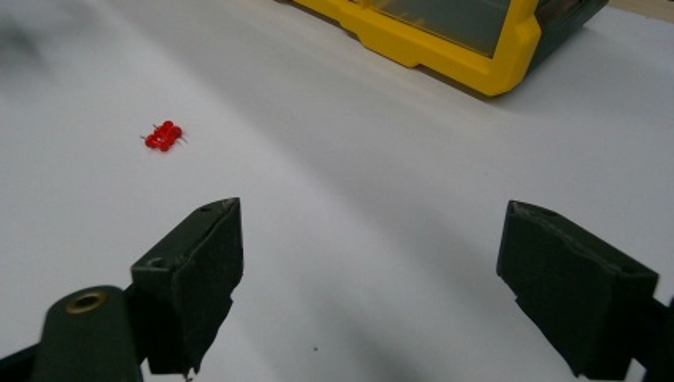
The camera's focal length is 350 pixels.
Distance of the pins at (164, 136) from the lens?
235 millimeters

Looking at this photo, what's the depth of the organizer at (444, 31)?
241 millimeters

